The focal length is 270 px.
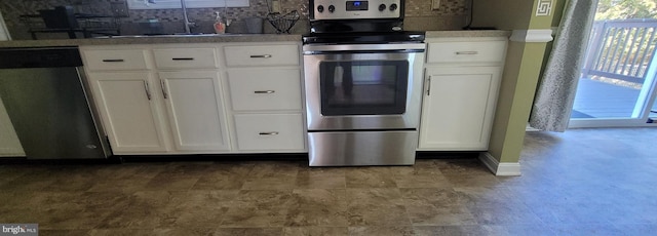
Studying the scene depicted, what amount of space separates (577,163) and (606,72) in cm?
127

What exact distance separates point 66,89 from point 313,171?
162 centimetres

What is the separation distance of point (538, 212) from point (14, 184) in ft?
10.1

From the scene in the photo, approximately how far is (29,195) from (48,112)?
515mm

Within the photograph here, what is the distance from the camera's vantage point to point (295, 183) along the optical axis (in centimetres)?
167

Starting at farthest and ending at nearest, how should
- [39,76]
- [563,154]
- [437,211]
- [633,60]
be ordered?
1. [633,60]
2. [563,154]
3. [39,76]
4. [437,211]

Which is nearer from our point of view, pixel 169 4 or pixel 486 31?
pixel 486 31

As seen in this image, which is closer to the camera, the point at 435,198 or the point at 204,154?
the point at 435,198

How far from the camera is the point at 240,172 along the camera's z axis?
71.5 inches

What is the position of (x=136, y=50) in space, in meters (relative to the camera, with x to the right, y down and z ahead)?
(-1.14, -0.40, 1.60)

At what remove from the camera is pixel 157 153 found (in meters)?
1.90

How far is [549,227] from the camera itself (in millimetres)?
1252

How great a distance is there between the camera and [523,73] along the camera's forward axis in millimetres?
1491

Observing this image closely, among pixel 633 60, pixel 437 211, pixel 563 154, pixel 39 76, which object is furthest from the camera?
pixel 633 60

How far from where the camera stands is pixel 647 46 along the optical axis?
2.28 m

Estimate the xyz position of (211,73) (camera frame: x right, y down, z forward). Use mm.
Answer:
(-711, -273, 1656)

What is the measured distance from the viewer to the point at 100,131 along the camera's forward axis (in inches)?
71.5

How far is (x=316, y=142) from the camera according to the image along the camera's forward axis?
5.87 ft

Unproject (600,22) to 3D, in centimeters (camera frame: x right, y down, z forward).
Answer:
(227, -80, 226)

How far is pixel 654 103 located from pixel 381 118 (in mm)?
2746

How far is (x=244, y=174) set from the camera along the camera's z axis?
1788mm

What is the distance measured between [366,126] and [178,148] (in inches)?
51.2

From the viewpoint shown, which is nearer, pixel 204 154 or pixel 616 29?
pixel 204 154
